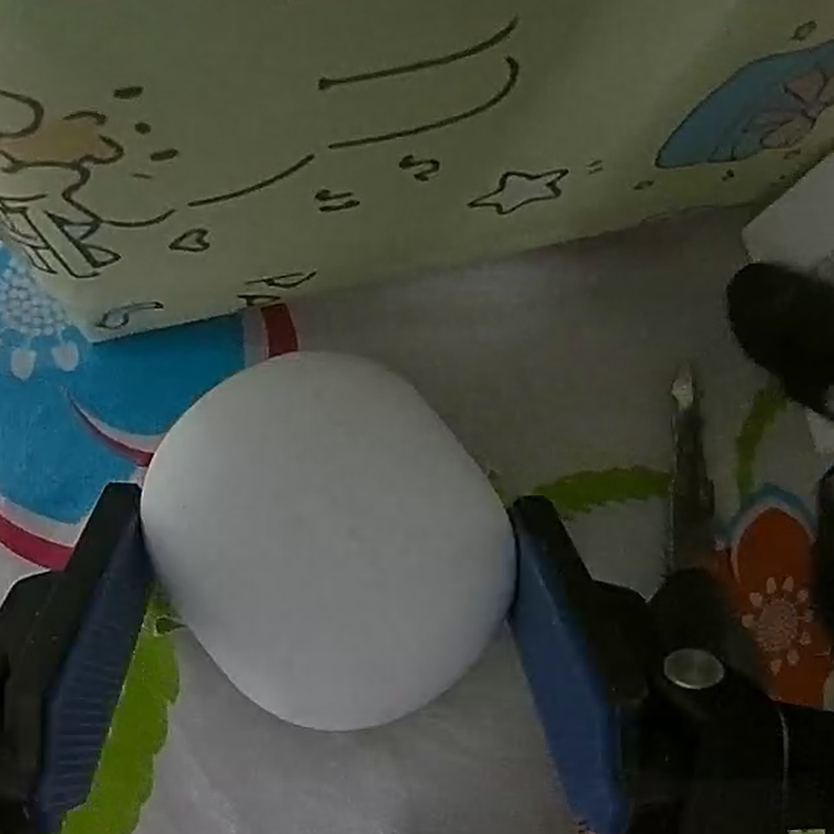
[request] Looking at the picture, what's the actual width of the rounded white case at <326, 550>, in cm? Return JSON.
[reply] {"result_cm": 4.6}
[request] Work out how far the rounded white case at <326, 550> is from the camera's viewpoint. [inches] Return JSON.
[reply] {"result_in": 4.1}
